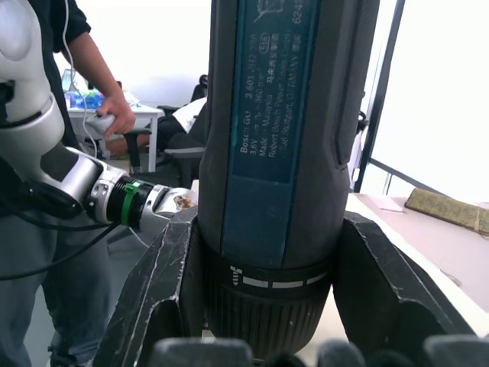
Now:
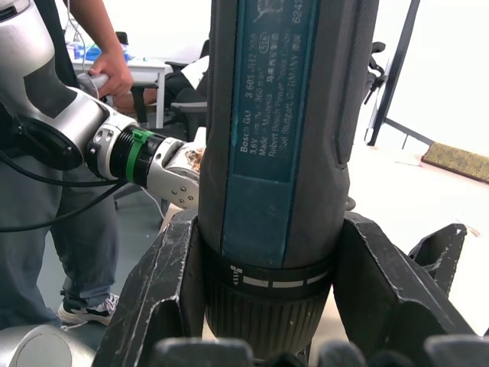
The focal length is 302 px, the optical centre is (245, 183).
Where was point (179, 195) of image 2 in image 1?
hidden
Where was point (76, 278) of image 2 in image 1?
[65, 333]
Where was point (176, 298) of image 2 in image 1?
on the gripper
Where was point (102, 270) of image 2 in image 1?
[94, 322]
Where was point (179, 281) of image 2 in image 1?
on the gripper
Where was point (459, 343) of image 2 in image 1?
on the gripper
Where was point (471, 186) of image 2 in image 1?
[452, 231]
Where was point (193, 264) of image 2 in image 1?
on the gripper
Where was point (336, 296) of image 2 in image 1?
on the gripper
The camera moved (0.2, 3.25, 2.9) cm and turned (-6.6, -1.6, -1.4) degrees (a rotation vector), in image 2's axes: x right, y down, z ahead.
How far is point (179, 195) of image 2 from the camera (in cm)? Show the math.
Match in image 1: hidden, so can't triangulate
Depth by eye: about 27.2 cm
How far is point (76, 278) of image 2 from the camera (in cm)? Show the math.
Match in image 1: (65, 333)
Lens distortion: small
Without the rotation = (65, 333) rotated by (6.6, 1.6, 1.4) degrees = (81, 286)
Parallax in y = 286 - 278 = 8 px, too small to triangulate
Depth by eye: about 87.6 cm
